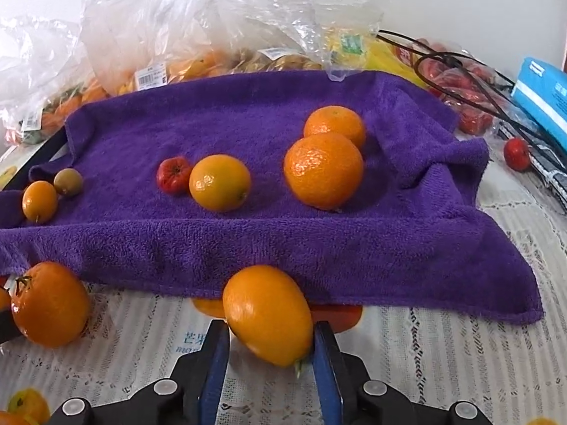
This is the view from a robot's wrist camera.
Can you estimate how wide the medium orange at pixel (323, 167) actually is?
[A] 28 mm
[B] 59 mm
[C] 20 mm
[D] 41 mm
D
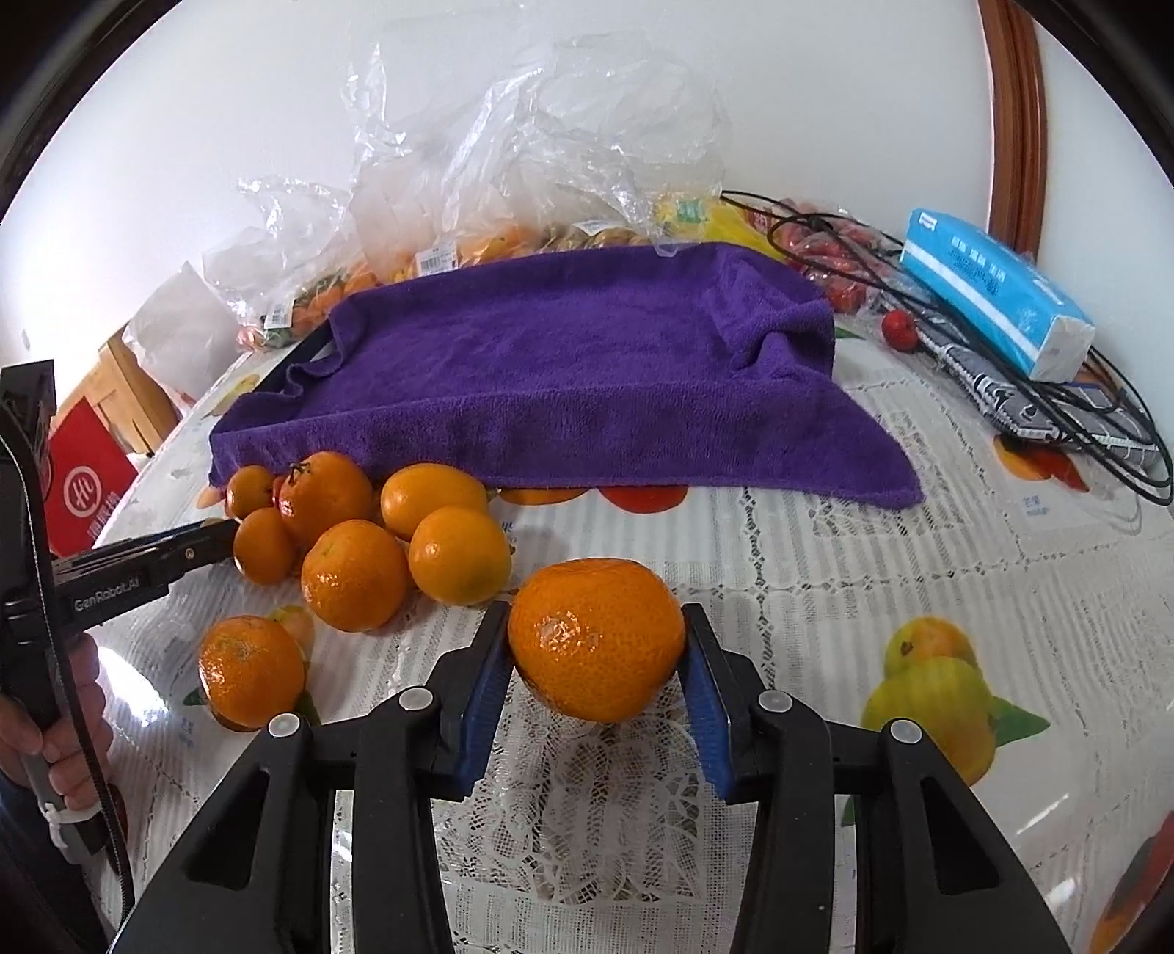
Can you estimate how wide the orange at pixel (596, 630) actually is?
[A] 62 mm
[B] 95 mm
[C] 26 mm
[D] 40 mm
D
